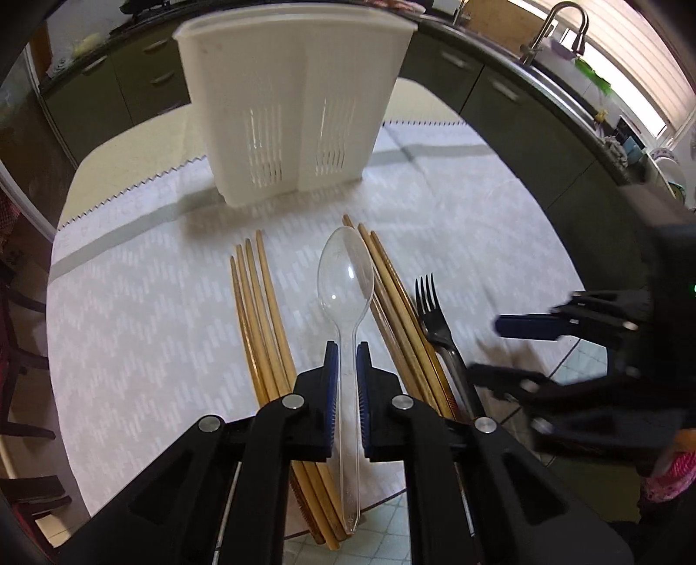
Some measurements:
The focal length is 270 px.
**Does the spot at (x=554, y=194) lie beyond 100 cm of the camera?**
No.

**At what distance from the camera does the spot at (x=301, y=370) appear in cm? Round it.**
17 cm.

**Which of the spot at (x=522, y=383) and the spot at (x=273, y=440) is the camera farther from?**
The spot at (x=522, y=383).

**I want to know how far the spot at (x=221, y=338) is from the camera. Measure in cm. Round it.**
17 cm.

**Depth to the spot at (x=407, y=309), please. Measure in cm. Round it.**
20 cm.

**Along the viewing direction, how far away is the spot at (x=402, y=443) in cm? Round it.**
7 cm.

